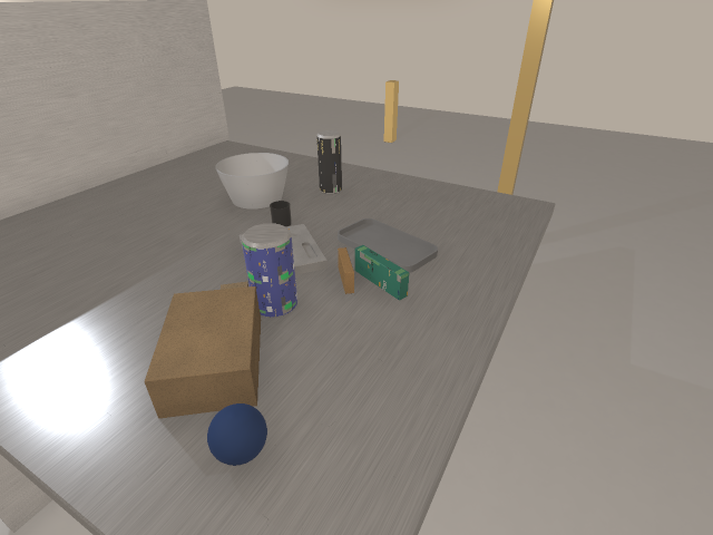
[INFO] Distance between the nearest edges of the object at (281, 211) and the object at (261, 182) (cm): 5.6
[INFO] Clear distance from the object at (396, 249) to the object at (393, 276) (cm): 3.5
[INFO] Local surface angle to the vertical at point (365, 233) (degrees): 90
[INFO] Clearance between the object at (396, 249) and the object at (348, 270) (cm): 5.4
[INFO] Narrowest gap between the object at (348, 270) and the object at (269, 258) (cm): 7.4
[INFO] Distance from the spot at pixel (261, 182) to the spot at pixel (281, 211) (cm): 9.6
